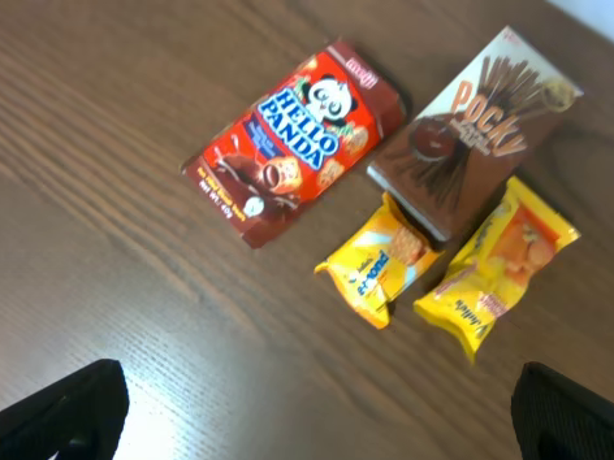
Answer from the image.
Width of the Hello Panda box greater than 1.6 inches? yep
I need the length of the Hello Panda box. approximately 5.5 inches
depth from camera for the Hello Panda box approximately 10.9 inches
